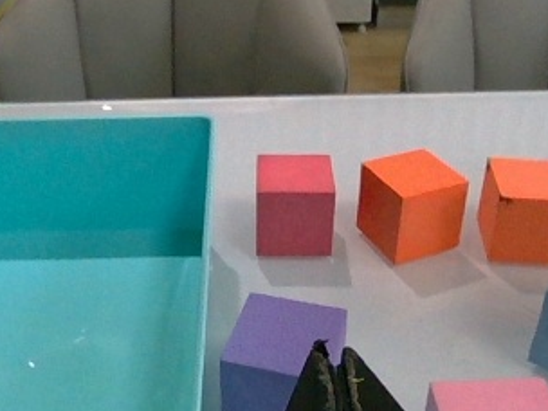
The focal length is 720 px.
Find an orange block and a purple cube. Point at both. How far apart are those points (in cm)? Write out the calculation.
Orange block: at (530, 206), depth ≈ 51.9 cm
Purple cube: at (278, 328), depth ≈ 39.7 cm
Offset in the image plane ≈ 19.9 cm
Depth offset = 51.9 - 39.7 = 12.2 cm
Total distance = sqrt(offset in the image plane^2 + depth offset^2) = sqrt(19.9^2 + 12.2^2) = 23.3 cm
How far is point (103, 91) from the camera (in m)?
1.010
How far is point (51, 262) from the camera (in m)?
0.553
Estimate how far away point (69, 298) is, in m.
0.519
